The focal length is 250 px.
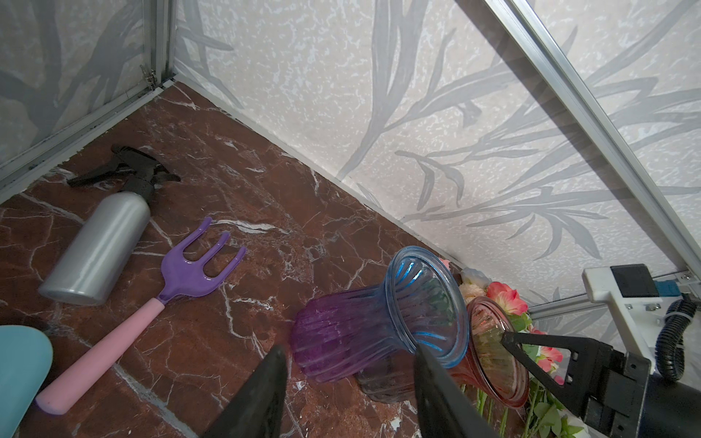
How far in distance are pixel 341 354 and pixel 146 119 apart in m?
0.427

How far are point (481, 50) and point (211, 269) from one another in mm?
496

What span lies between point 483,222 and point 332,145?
0.419 metres

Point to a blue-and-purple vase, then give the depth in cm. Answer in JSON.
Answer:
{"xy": [360, 333], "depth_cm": 24.9}

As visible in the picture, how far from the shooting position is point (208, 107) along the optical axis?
45.1 cm

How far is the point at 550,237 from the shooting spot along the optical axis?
62.1 cm

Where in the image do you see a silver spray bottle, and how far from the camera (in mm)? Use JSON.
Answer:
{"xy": [99, 246], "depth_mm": 248}

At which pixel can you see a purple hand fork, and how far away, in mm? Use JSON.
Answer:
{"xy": [198, 265], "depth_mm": 320}

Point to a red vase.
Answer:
(492, 349)

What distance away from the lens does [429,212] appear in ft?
2.054

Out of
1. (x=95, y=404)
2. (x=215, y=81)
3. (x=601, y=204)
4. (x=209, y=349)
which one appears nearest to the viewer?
(x=95, y=404)

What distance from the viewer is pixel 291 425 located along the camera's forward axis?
307mm

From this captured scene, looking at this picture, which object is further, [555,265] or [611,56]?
[555,265]

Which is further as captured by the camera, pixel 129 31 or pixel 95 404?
pixel 129 31

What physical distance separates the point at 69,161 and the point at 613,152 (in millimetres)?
793

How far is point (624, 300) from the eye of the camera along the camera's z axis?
0.235 meters

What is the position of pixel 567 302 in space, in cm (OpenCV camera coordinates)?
(69.6, 25.1, 77.8)

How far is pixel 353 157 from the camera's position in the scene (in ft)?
1.794

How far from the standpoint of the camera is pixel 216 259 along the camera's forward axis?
0.343 meters

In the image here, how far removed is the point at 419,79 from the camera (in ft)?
1.363

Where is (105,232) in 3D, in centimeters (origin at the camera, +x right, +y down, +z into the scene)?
(-25.4, 1.4, 25.5)
